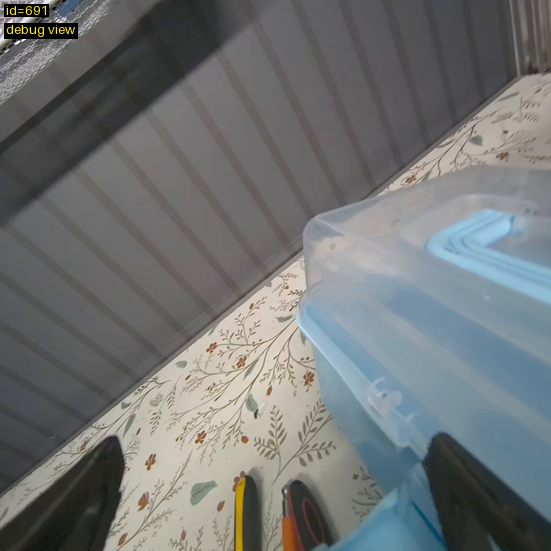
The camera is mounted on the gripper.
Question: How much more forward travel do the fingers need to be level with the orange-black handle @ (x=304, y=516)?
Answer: The forward offset of the orange-black handle @ (x=304, y=516) from the gripper's fingertips along the tool axis is 6.1 cm.

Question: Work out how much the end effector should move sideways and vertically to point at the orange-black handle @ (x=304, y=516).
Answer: The in-plane displacement between the gripper axis and the orange-black handle @ (x=304, y=516) amounts to 2.1 cm to the right and 14.8 cm down.

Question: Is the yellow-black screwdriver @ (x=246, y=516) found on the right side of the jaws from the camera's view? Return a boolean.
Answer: false

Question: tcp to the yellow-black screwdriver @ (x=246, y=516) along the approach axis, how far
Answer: The gripper's remaining advance to be level with the yellow-black screwdriver @ (x=246, y=516) is 7.6 cm.

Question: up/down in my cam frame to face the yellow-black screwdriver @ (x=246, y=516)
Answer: In this camera frame, the fingers aim at the yellow-black screwdriver @ (x=246, y=516) once they move down.

